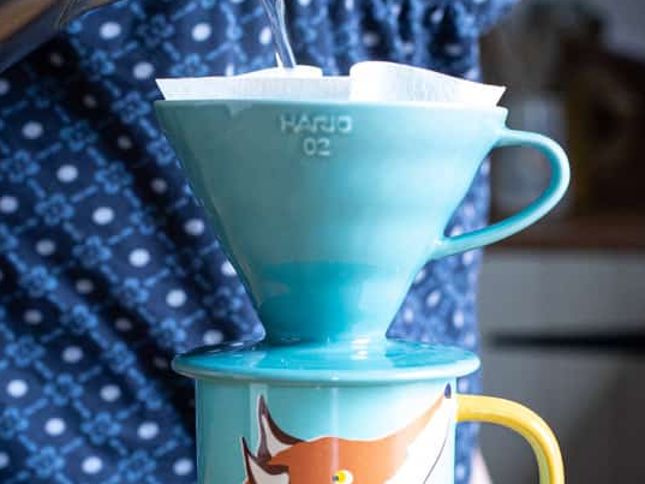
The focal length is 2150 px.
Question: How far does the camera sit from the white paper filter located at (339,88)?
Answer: 69.6 centimeters

